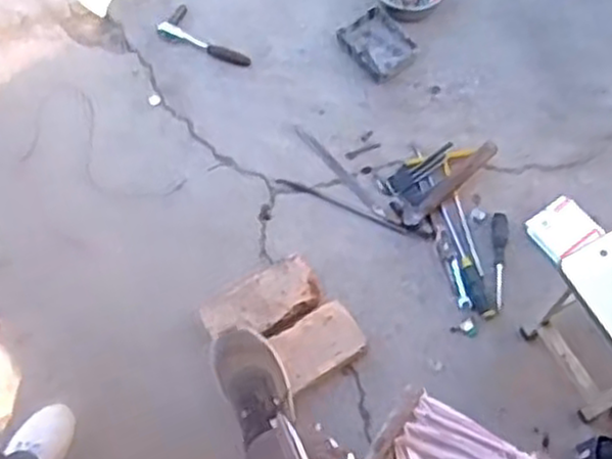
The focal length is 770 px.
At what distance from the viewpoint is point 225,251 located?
5.101 ft

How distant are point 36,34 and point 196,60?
40.4 cm

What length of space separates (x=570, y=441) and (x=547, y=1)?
99.0 cm

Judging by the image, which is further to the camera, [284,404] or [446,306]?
[446,306]

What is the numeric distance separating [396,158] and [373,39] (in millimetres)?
303

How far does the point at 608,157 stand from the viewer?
159.7 centimetres

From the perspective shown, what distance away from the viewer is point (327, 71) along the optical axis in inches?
66.46

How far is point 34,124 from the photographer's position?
1712 millimetres

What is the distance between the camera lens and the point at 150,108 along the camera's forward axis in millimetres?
1692

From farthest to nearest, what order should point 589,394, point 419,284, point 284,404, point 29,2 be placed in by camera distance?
point 29,2 > point 419,284 > point 589,394 > point 284,404

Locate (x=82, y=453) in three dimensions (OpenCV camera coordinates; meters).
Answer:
(-0.412, 0.413, 1.451)

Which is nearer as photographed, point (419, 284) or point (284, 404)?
point (284, 404)

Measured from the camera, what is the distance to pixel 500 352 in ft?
4.680

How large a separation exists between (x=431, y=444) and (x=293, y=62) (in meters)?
0.929

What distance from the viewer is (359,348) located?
142.0 centimetres

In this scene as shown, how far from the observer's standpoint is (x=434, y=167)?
1.581 meters

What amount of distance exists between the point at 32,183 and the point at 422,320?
0.864 metres

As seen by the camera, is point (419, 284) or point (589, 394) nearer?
point (589, 394)

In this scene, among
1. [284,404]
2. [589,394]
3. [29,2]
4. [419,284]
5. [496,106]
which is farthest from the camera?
[29,2]

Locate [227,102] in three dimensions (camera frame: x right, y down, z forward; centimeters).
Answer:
(-17.2, -27.8, 168.5)

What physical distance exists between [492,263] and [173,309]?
63.8 cm

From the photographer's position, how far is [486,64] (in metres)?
1.697

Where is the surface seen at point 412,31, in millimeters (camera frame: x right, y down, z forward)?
(242, -451, 1727)
